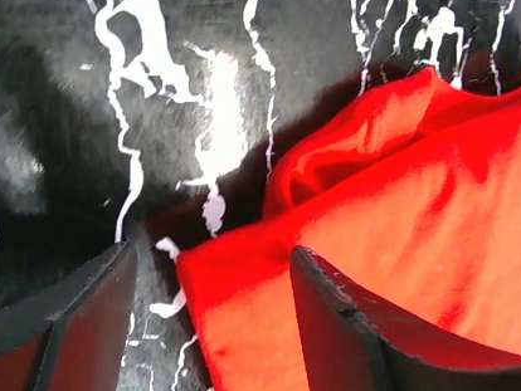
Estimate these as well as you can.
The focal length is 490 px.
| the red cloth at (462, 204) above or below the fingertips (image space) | above |
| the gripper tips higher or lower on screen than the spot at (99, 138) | lower |
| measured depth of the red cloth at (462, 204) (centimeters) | 19 |
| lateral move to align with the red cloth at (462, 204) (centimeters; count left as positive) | -10 |
